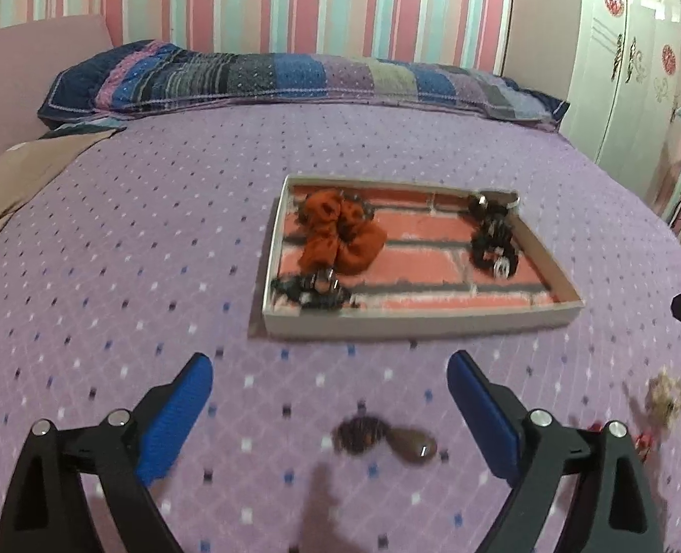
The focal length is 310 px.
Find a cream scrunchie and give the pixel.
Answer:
(664, 395)

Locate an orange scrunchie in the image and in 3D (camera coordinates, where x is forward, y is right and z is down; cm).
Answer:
(340,236), at (32.2, 0.0, -4.1)

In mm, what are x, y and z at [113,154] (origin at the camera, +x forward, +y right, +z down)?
(532, -516, -275)

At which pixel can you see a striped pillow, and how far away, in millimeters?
(277,77), 841 millimeters

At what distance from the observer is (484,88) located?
40.10 inches

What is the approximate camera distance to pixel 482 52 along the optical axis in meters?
1.325

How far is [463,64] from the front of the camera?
4.527 feet

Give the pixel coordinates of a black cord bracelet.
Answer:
(312, 289)

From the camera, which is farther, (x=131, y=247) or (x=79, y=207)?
(x=79, y=207)

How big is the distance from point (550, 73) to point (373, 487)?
5.730ft

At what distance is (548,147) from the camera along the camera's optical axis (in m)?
0.853

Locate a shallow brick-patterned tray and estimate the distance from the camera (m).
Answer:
(418,325), 0.246 m

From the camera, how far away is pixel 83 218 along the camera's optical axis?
0.349 meters

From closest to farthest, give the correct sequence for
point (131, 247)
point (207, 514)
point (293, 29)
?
point (207, 514) < point (131, 247) < point (293, 29)

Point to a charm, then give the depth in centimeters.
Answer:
(494, 249), 34.3 centimeters

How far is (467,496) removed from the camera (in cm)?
16.0

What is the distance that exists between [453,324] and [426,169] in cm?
37.6

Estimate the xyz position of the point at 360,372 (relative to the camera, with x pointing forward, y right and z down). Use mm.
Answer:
(233, 16, 74)

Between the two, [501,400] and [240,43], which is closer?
[501,400]

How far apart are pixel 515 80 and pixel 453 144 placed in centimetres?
124.3

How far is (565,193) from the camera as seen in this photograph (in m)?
0.570

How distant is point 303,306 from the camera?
23.8cm

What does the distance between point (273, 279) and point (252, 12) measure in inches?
61.71
